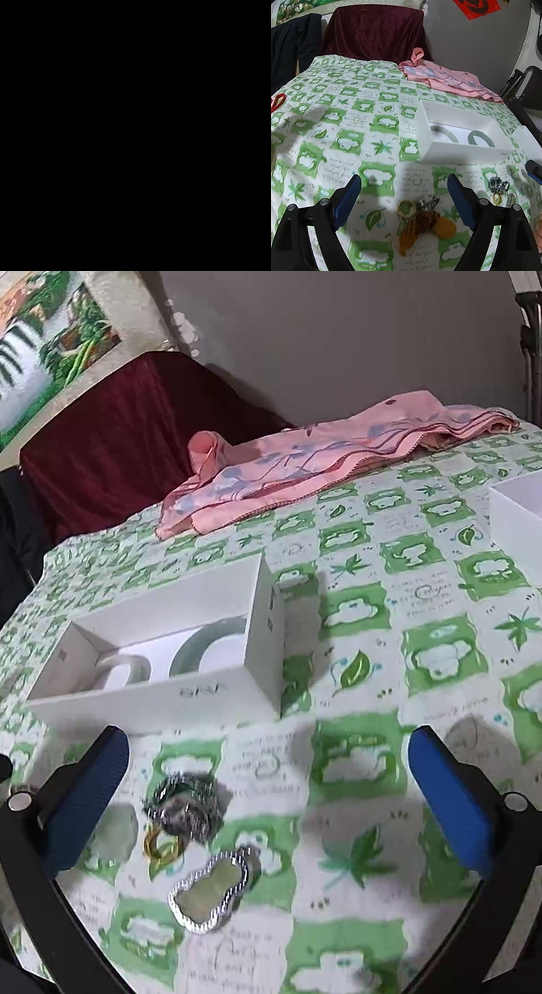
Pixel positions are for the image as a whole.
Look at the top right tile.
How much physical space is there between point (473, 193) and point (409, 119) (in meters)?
0.180

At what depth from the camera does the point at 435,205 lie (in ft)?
0.395

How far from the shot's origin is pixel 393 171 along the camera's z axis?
0.507 feet

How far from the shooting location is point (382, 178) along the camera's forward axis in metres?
0.144

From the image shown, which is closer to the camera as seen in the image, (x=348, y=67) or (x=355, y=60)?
(x=348, y=67)

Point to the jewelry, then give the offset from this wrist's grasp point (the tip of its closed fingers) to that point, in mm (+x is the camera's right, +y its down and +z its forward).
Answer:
(421, 217), offset (17, 40, -19)

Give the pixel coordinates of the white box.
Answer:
(465, 154)

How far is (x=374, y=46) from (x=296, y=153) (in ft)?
1.709

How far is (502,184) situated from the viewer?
0.540 feet

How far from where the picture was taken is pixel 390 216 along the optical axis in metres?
0.114

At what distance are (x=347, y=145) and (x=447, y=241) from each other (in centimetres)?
17.6

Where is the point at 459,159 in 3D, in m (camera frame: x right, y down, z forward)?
(0.077, 0.034, 0.174)

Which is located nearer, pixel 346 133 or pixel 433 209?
pixel 433 209

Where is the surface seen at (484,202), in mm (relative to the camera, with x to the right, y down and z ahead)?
(53, 44, 66)

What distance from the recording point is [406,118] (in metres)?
0.235

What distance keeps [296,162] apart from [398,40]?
1.798ft

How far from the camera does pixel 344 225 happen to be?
0.094 metres

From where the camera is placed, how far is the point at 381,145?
17.8cm

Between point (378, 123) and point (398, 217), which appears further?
point (378, 123)
